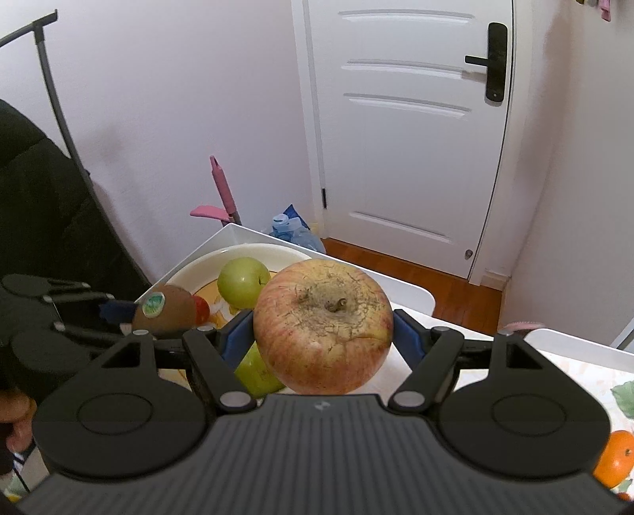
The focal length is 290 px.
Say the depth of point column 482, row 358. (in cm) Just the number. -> 8.0
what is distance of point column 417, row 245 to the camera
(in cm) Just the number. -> 132.9
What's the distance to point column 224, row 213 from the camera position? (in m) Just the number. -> 0.558
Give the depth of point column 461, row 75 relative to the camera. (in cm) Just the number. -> 79.2
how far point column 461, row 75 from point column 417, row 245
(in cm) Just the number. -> 78.6
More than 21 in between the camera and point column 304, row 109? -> yes
